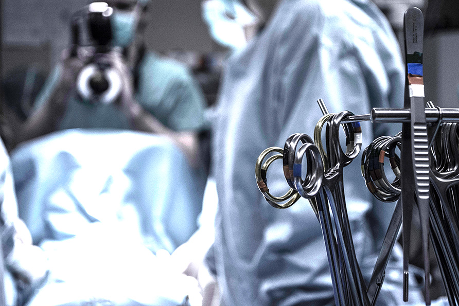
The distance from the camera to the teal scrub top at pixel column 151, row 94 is 8ft.
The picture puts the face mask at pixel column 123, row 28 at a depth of 7ft.
